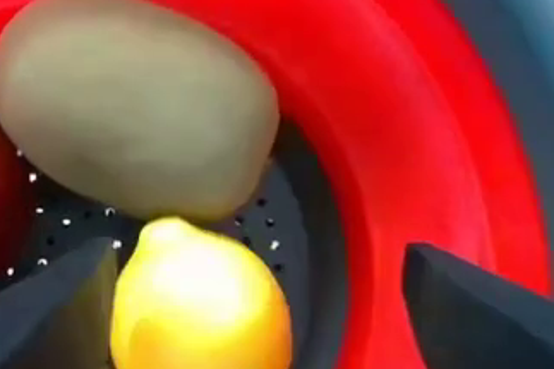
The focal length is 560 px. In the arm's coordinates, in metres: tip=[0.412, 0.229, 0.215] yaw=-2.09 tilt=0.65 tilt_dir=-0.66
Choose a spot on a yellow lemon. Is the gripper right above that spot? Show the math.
Yellow lemon: pixel (199, 328)
Going straight down, the gripper lands at: (253, 282)
Offset right in the image ≈ -0.011 m
Offset up in the image ≈ -0.009 m
Image right, in the arm's axes = (cos(yaw), sin(yaw)) = (cos(-2.09), sin(-2.09)) = (-0.496, -0.868)
Image up, in the arm's axes = (-sin(yaw), cos(yaw)) = (0.868, -0.496)
Move = offset right × image right + offset up × image up = -0.011 × (-0.496, -0.868) + (-0.009) × (0.868, -0.496) = (-0.002, 0.014) m
Goal = tip + move = (0.412, 0.229) + (-0.002, 0.014) = (0.410, 0.243) m
Distance to move = √((-0.002)² + 0.014²) = 0.014 m
Lined up (within 0.02 m)? 0.014 < 0.02, so yes
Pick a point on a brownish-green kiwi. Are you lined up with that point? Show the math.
Brownish-green kiwi: pixel (134, 102)
Going straight down, the gripper lands at: (253, 282)
Offset right in the image ≈ -0.026 m
Offset up in the image ≈ 0.037 m
Image right, in the arm's axes = (cos(yaw), sin(yaw)) = (cos(-2.09), sin(-2.09)) = (-0.496, -0.868)
Image up, in the arm's axes = (-sin(yaw), cos(yaw)) = (0.868, -0.496)
Move = offset right × image right + offset up × image up = -0.026 × (-0.496, -0.868) + 0.037 × (0.868, -0.496) = (0.045, 0.004) m
Goal = tip + move = (0.412, 0.229) + (0.045, 0.004) = (0.457, 0.233) m
Distance to move = √(0.045² + 0.004²) = 0.045 m
Lined up (within 0.02 m)? 0.045 ≥ 0.02, so no
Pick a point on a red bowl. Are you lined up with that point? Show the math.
Red bowl: pixel (379, 124)
Going straight down, the gripper lands at: (253, 282)
Offset right in the image ≈ 0.031 m
Offset up in the image ≈ 0.036 m
Image right, in the arm's axes = (cos(yaw), sin(yaw)) = (cos(-2.09), sin(-2.09)) = (-0.496, -0.868)
Image up, in the arm's axes = (-sin(yaw), cos(yaw)) = (0.868, -0.496)
Move = offset right × image right + offset up × image up = 0.031 × (-0.496, -0.868) + 0.036 × (0.868, -0.496) = (0.016, -0.045) m
Goal = tip + move = (0.412, 0.229) + (0.016, -0.045) = (0.428, 0.184) m
Distance to move = √(0.016² + (-0.045)²) = 0.048 m
Lined up (within 0.02 m)? 0.048 ≥ 0.02, so no
